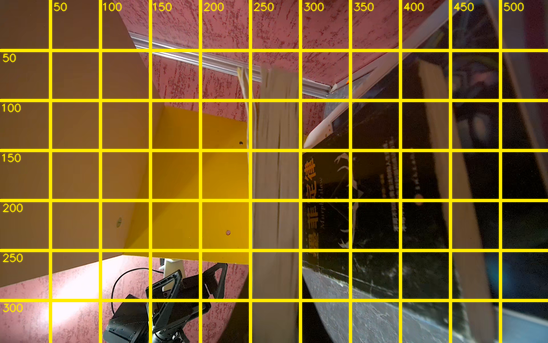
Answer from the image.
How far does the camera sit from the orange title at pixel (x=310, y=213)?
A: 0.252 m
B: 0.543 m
A

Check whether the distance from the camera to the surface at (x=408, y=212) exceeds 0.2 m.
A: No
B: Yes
A

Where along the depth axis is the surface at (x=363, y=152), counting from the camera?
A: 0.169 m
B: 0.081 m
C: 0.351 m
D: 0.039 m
A

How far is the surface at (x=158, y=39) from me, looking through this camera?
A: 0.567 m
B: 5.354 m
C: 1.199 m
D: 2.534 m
A

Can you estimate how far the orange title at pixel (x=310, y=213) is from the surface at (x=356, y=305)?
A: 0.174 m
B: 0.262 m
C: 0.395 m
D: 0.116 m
B

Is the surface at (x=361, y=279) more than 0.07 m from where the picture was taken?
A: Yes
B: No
A

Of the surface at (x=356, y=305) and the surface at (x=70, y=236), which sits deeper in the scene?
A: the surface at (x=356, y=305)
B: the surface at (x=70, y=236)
A

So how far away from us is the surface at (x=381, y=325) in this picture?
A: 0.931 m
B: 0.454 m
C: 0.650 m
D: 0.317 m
D

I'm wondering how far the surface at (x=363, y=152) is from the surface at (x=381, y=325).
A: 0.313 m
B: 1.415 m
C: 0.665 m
A

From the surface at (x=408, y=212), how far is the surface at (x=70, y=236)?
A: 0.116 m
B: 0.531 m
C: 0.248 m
C

